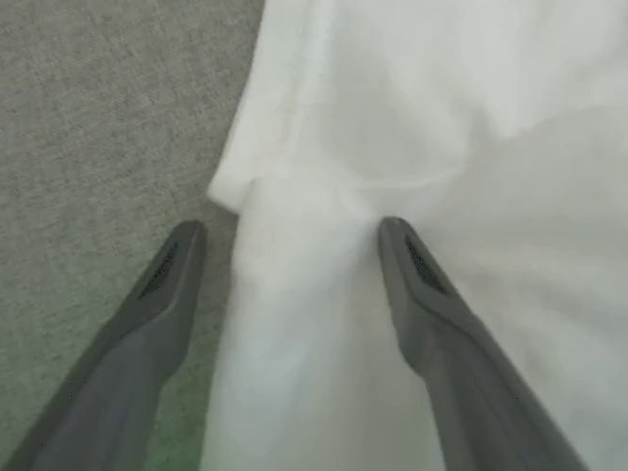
The point at <596, 303> sits 0.10m from the camera.
The camera sees the garment at <525, 114> at a depth of 0.12m.
Relative to the camera, the point at <98, 213> sits at a depth of 0.11m.
The point at <122, 123> appears at a camera distance of 0.11m.
The camera's distance to the point at <467, 191> comes out to 0.11m.
